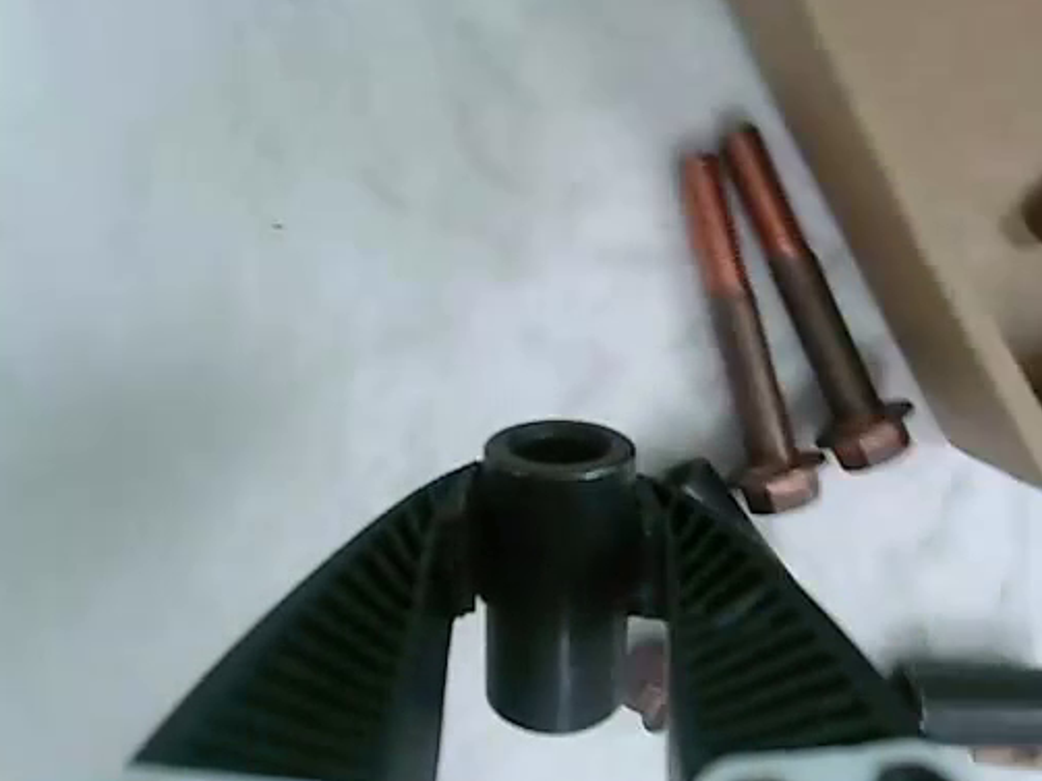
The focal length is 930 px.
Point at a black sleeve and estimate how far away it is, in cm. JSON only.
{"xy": [550, 599], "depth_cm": 11.8}
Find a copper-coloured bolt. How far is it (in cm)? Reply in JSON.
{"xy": [736, 328], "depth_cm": 19.0}
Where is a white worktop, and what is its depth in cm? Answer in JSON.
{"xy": [237, 156], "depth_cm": 18.5}
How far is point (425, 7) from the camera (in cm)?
18.6
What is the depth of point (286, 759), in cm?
8.2
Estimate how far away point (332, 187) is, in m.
0.187
